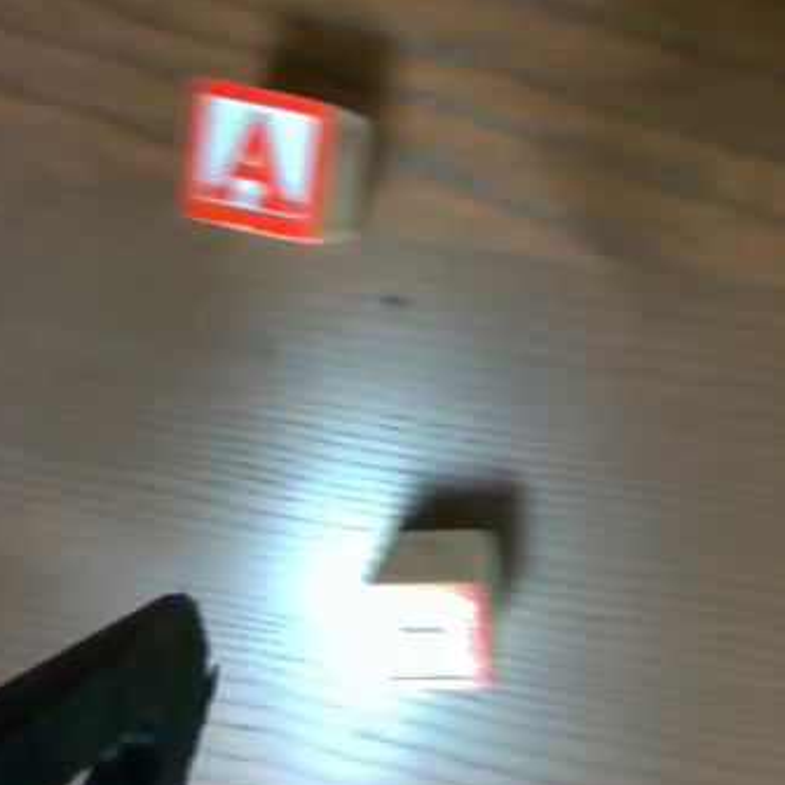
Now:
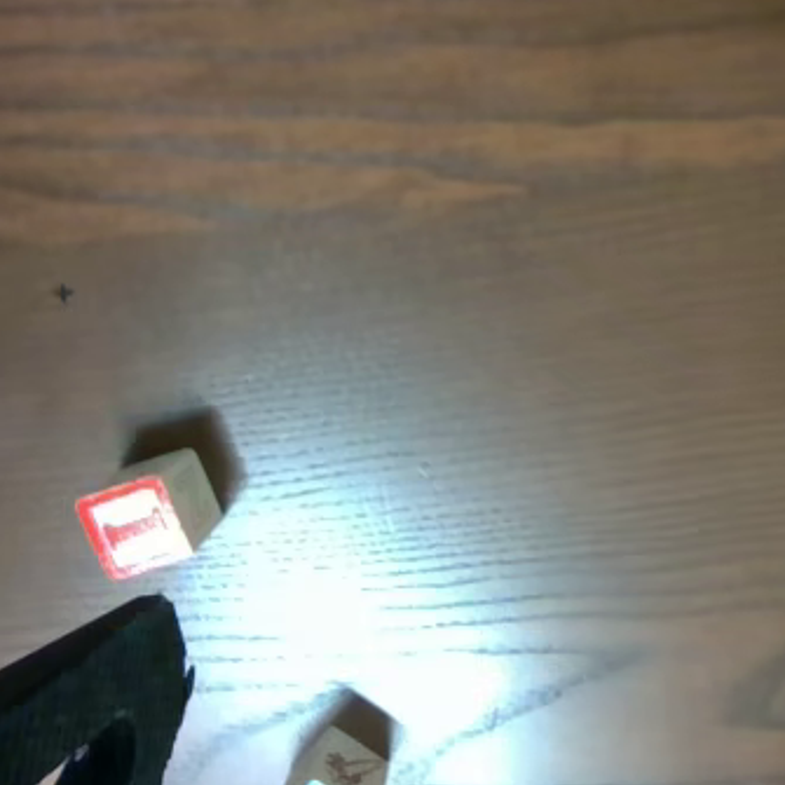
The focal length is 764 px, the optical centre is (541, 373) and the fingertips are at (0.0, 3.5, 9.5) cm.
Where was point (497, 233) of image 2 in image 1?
out of view
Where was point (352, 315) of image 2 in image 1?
[746, 424]
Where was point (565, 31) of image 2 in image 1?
out of view
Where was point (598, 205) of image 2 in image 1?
out of view
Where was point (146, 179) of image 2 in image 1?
[553, 188]
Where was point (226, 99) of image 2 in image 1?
[690, 117]
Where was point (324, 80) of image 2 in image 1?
out of view
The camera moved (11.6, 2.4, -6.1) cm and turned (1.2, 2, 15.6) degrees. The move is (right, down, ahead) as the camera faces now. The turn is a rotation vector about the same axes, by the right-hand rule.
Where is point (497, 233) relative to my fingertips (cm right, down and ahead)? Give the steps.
Same point in image 1: out of view, so can't triangulate
Depth ≈ 26.2 cm
Right of the camera = (x - centre x) * depth / focal length = (497 - 541) * 26.2 / 764 = -1.5 cm
Down from the camera = (y - centre y) * depth / focal length = (233 - 373) * 26.2 / 764 = -4.8 cm
Offset = (right, down, depth) - fingertips = (-1.5, -4.8, 26.2) - (0.0, 3.5, 9.5) = (-1.5, -8.3, 16.7) cm
If I closed now, would that point be between the fingertips? no
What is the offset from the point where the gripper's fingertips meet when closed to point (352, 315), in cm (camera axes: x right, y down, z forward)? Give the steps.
Same point in image 1: (746, 424)
Lens distortion: small
Without the rotation = (746, 424) rotated by (-1.2, -2, -15.6) degrees = (726, 386)
Parallax in x = 726 - 352 = 374 px
Pixels from centre = 726 - 541 = 185 px
Depth = (focal length * move right - pixels from centre * move ahead) / parallax = (764 * 11.6 - 185 * (-6.1)) / 374 = (8862.4 - (-1128.5)) / 374 = 9990.9 / 374 = 26.7 cm
Right of the camera = (x - centre x) * depth / focal length = (352 - 541) * 26.7 / 764 = -6.6 cm
Down from the camera = (y - centre y) * depth / focal length = (315 - 373) * 26.7 / 764 = -2.0 cm
Offset = (right, down, depth) - fingertips = (-6.6, -2.0, 26.7) - (0.0, 3.5, 9.5) = (-6.6, -5.5, 17.2) cm
If I closed now, would that point be between the fingertips? no
